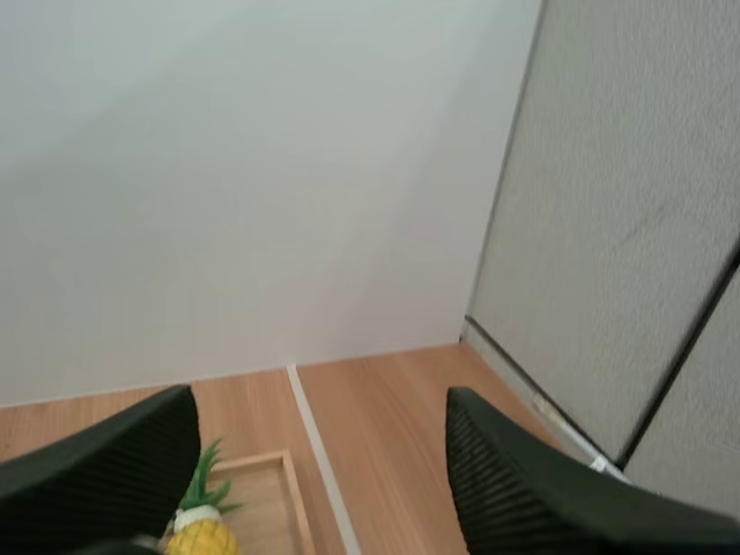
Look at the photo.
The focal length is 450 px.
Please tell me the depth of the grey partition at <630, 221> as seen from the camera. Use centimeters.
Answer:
About 40.9 centimeters.
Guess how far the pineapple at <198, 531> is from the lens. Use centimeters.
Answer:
About 32.1 centimeters.
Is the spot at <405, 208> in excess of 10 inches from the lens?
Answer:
Yes.
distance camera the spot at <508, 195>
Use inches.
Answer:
About 21.9 inches.
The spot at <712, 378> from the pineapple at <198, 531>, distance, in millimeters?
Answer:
About 417 millimeters.
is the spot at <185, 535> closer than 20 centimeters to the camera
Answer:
No.
